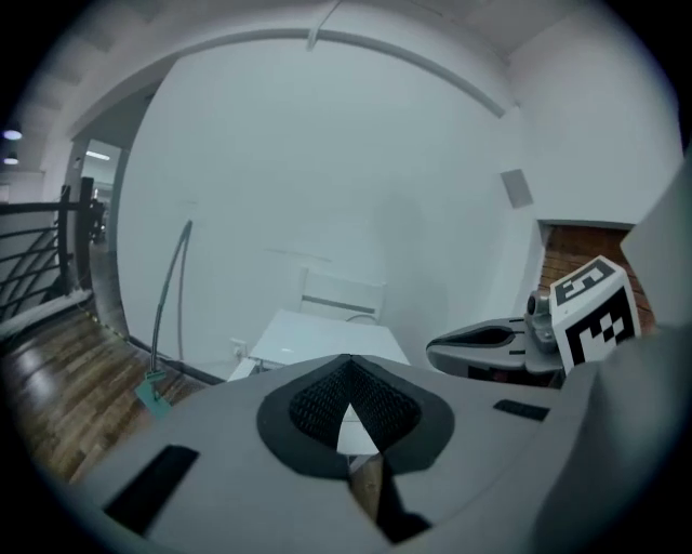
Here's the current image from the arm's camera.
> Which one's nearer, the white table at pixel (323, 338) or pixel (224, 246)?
the white table at pixel (323, 338)
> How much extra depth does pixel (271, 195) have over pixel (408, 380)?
about 47.9 cm
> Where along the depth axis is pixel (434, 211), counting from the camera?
about 63.5 cm
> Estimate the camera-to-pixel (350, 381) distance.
about 9.8 cm
